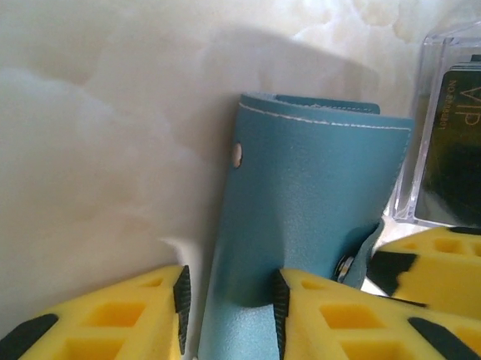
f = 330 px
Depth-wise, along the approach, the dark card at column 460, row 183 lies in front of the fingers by 77 millimetres.
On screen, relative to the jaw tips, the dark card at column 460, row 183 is higher.
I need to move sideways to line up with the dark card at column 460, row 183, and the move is 118 millimetres to the right.
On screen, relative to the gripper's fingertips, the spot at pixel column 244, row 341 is lower.
